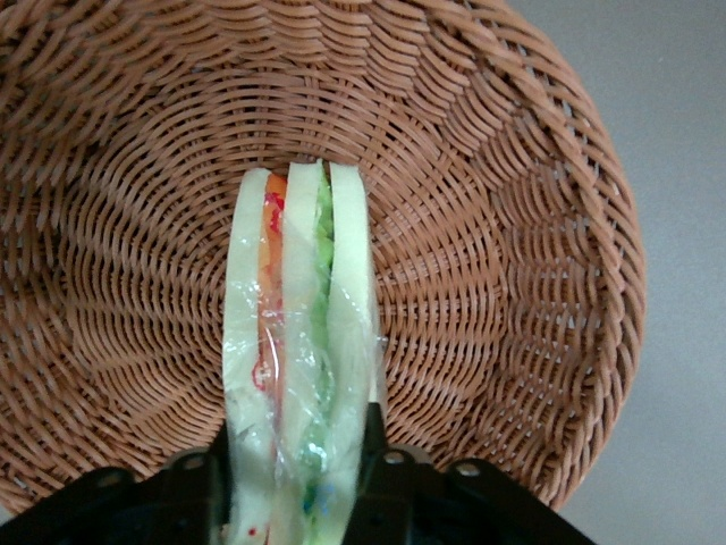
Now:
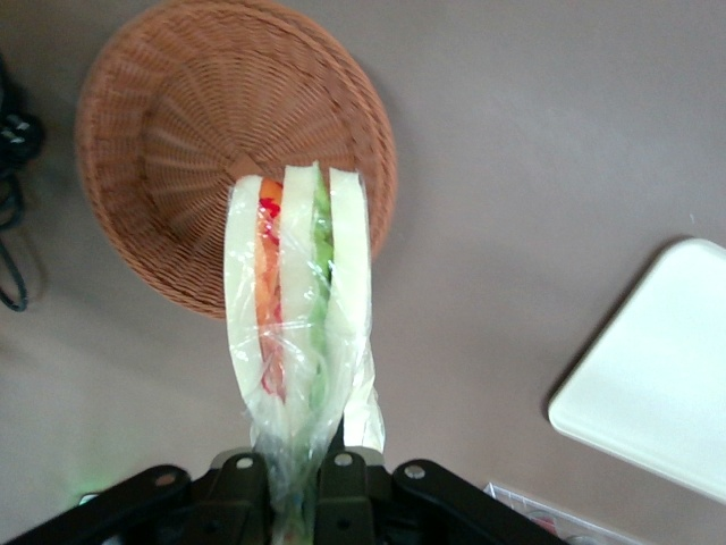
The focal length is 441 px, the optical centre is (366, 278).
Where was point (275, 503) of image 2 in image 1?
on the gripper
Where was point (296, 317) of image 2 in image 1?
moved
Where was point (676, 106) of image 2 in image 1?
out of view
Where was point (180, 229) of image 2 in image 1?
[110, 385]
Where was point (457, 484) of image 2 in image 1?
on the gripper
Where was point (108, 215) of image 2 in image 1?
out of view
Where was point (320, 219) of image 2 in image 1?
moved
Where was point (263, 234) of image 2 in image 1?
moved
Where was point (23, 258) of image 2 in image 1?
out of view
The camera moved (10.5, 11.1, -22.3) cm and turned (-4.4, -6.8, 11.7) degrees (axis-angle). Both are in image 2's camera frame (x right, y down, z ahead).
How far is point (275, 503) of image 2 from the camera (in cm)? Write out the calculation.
Match in image 1: it moves with the camera, so can't triangulate
Depth by eye ≈ 12.2 cm
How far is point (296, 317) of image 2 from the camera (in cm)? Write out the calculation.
Match in image 1: it moved, so can't triangulate
Depth by eye ≈ 13.4 cm
